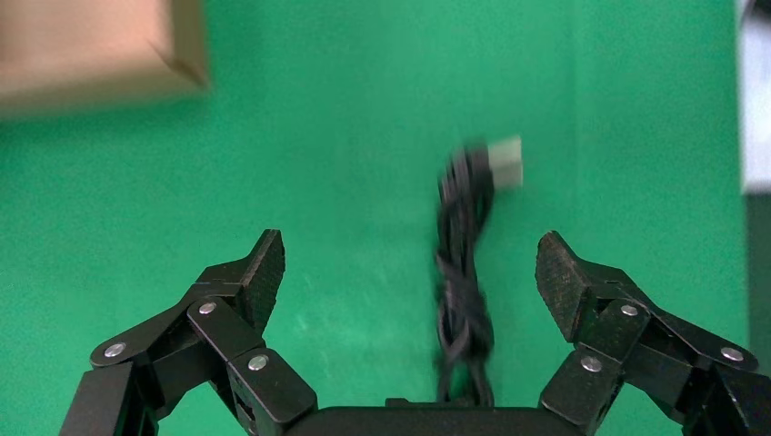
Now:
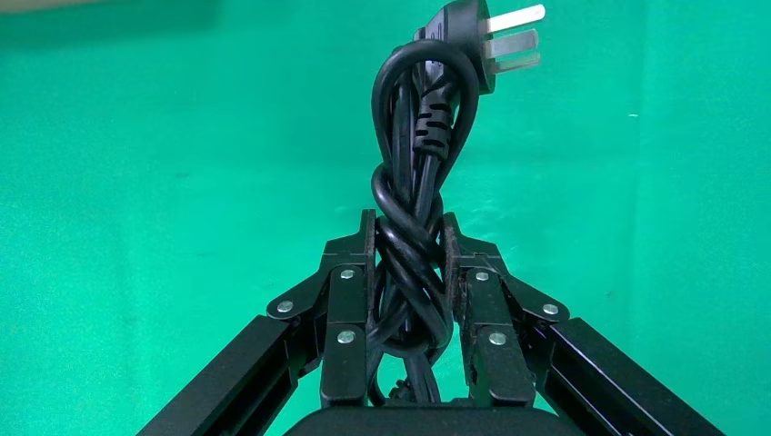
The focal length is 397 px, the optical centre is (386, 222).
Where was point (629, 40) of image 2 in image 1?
[559, 153]
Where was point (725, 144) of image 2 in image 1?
[650, 244]
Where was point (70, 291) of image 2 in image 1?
[57, 366]
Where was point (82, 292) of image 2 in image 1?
[68, 368]
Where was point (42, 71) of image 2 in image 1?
[53, 172]
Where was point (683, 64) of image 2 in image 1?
[607, 174]
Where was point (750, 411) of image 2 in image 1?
out of view
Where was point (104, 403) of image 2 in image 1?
out of view
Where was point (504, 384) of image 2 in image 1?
on the gripper
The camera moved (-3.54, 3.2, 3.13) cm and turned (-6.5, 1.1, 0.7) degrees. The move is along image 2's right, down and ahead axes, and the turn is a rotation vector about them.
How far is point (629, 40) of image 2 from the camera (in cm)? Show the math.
Match in image 1: (559, 153)
Lens distortion: small
Corrected for the turn = (559, 153) rotated by (6.5, -1.1, -0.7) degrees = (553, 104)
Parallax in x = 553 − 629 = -76 px
Pixels from centre = 553 − 386 = 167 px
Depth = (focal length × move right − pixels from centre × move ahead) / parallax = (397 × (-3.54) − 167 × 3.13) / (-76) = (-1405.38 − 522.71) / (-76) = -1928.09 / (-76) = 25.4 cm
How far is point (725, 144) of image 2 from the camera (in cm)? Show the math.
Match in image 1: (650, 244)
Lens distortion: small
Corrected for the turn = (650, 244) rotated by (6.5, -1.1, -0.7) degrees = (639, 196)
Parallax in x = 639 − 725 = -86 px
Pixels from centre = 639 − 386 = 253 px
Depth = (focal length × move right − pixels from centre × move ahead) / parallax = (397 × (-3.54) − 253 × 3.13) / (-86) = (-1405.38 − 791.89) / (-86) = -2197.27 / (-86) = 25.5 cm
